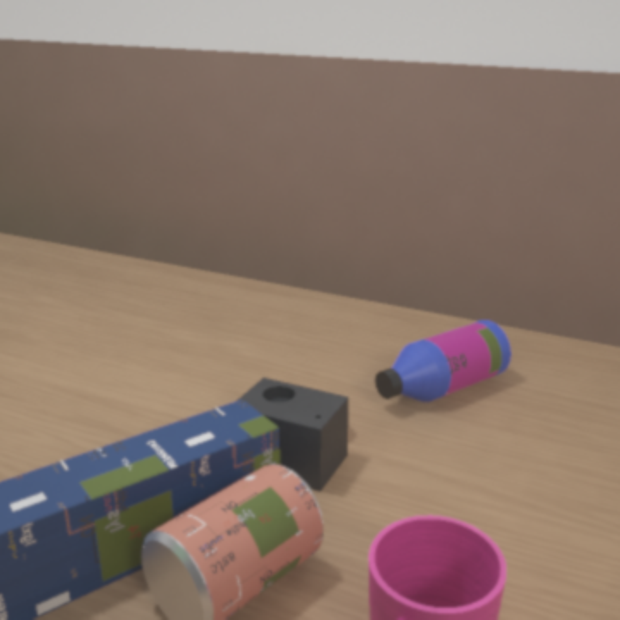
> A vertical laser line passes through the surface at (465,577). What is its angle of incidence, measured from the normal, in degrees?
87 degrees
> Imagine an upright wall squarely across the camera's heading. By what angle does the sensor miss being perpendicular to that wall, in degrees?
67 degrees
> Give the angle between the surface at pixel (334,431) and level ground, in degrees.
90 degrees
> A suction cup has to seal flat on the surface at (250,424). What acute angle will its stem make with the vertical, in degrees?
0 degrees
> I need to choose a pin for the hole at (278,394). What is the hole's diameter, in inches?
1.2 inches
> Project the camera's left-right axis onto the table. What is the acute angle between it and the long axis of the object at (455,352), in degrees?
34 degrees
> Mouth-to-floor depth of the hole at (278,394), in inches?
0.5 inches
